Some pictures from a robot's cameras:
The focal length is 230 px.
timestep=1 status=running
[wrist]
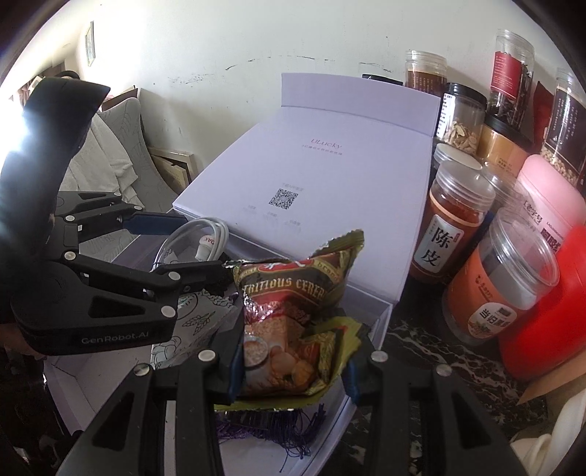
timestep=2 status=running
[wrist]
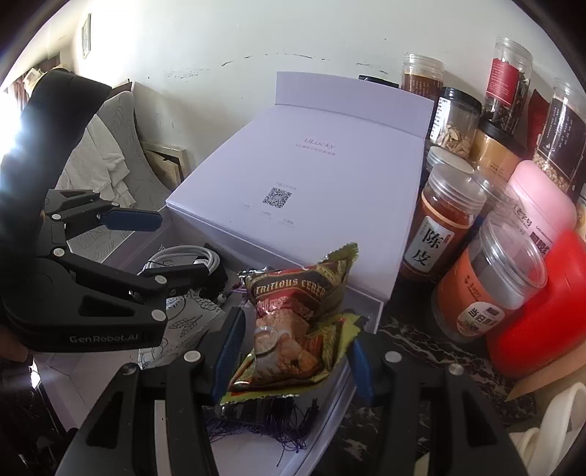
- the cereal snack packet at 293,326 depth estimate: 9.8 cm.
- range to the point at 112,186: 55.3 cm.
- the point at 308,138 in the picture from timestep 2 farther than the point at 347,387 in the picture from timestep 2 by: 11.8 cm.
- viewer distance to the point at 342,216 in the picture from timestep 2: 17.3 cm.
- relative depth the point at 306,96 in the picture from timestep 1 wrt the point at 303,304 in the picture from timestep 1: 17.3 cm.
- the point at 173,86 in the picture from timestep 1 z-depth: 49.5 cm.
